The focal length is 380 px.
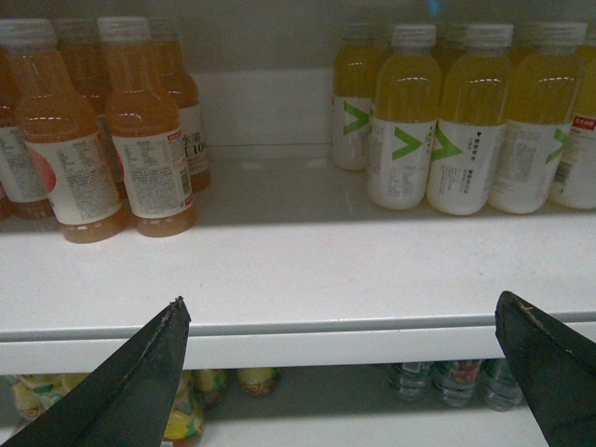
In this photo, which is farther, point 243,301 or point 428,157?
point 428,157

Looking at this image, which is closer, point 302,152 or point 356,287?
point 356,287

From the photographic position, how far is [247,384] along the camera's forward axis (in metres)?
0.525

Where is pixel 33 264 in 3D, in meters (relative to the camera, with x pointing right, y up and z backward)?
(-0.252, -0.030, -0.344)

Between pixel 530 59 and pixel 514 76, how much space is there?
1.9 centimetres

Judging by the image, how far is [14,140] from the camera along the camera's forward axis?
36.6 centimetres

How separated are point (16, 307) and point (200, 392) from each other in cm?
26.9

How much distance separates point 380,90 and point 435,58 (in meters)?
0.061

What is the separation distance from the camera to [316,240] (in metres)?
0.374

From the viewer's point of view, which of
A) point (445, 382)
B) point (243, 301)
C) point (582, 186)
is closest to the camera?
point (243, 301)

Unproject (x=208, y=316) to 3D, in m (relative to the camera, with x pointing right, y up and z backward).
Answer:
(-0.076, -0.063, -0.285)

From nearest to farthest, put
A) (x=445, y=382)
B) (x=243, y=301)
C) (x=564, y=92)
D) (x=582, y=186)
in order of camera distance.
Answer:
(x=243, y=301) → (x=564, y=92) → (x=582, y=186) → (x=445, y=382)

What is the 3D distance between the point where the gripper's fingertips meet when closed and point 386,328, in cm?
19.6

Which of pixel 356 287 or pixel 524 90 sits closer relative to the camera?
pixel 356 287

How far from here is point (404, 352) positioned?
28.9 centimetres

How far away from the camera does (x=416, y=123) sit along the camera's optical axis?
36.3cm

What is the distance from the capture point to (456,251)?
0.351 m

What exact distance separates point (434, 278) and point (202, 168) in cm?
30.7

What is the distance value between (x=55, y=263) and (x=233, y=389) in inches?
12.50

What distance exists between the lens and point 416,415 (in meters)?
0.523

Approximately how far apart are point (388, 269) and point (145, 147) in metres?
0.238

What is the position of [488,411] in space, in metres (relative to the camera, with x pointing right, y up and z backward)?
(0.252, -0.251, -0.526)

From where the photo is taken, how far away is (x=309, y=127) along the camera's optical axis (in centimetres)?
54.2

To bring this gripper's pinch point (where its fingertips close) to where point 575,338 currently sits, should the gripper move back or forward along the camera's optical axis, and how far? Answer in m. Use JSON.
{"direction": "back", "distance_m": 0.021}

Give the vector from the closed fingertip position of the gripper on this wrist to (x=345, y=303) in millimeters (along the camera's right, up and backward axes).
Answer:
(21, -33, -195)

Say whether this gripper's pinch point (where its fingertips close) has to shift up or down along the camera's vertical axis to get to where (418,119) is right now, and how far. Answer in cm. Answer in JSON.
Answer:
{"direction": "up", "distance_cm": 13.1}

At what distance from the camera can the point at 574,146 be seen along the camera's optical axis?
385mm
